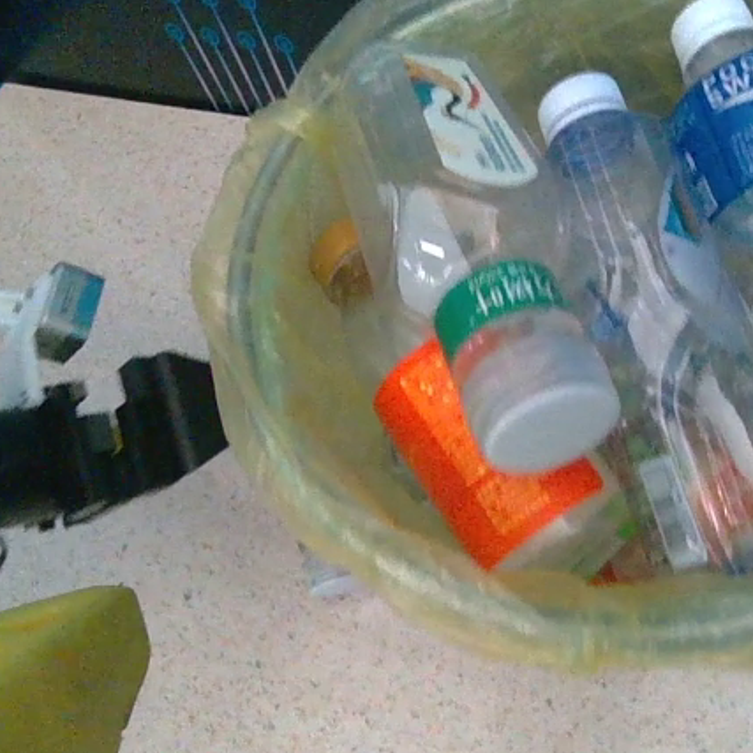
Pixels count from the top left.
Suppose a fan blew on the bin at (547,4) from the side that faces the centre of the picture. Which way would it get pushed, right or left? right
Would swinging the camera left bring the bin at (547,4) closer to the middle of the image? no
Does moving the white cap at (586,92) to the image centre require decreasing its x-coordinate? yes
